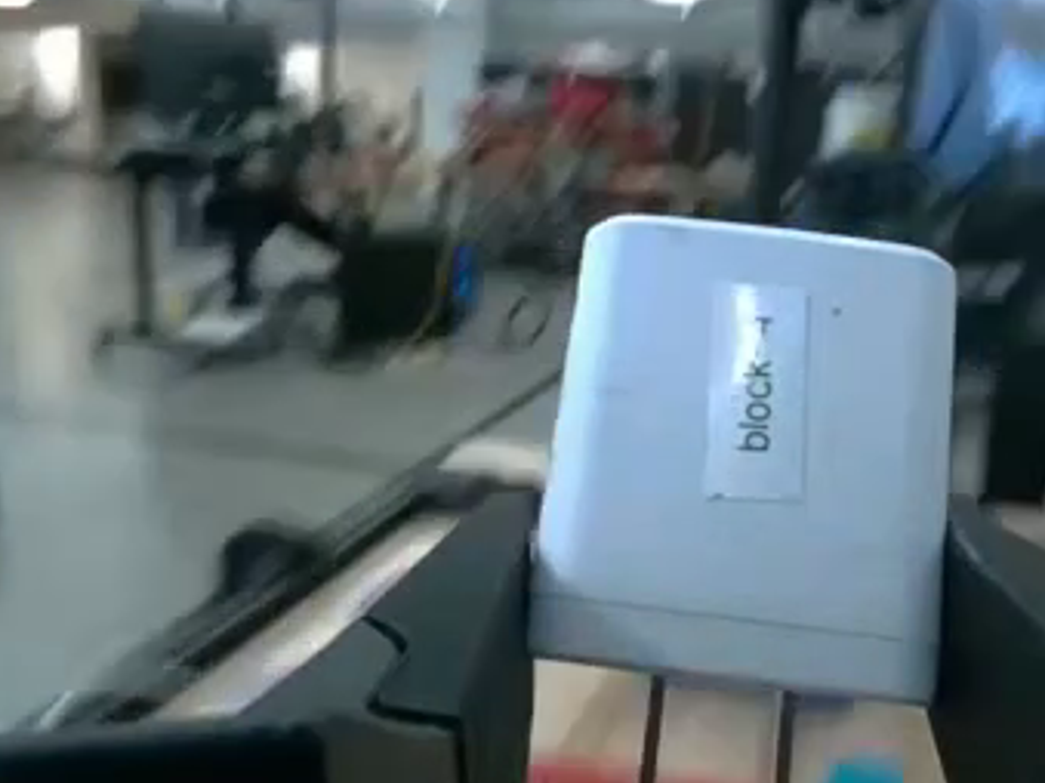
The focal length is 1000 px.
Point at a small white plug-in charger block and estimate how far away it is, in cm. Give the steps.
Pixel: (744, 457)
Edges: (728, 675), (780, 231)
Size in the image = sqrt((780 - 728)^2 + (675 - 231)^2) = 447 px
Real size ≈ 4.1 cm
Depth = focal length * real size / size in the image = 1000 * 4.1 / 447 = 9.2 cm
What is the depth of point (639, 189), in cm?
517.7
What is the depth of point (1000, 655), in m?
0.090
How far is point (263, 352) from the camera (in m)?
4.342
